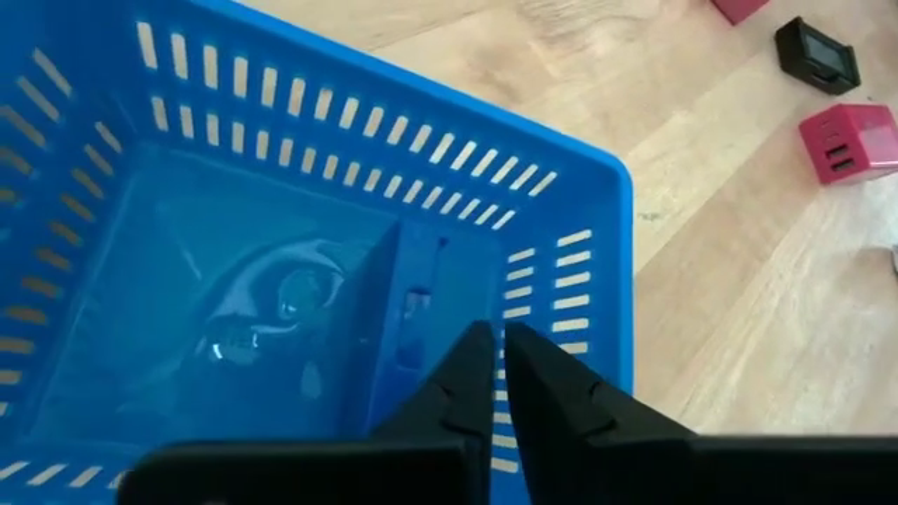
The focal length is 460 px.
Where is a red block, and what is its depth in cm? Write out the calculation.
Position in the image: (849, 135)
Endpoints: (847, 105), (851, 182)
Span in pixels = √((851 - 847)² + (182 - 105)²) = 77 px
Physical span ≈ 4.8 cm
Distance from the camera = focal length · physical span / span in pixels = 460 · 4.8 / 77 = 28.7 cm
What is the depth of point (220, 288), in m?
0.136
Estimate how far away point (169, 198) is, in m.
0.137
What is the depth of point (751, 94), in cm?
28.8
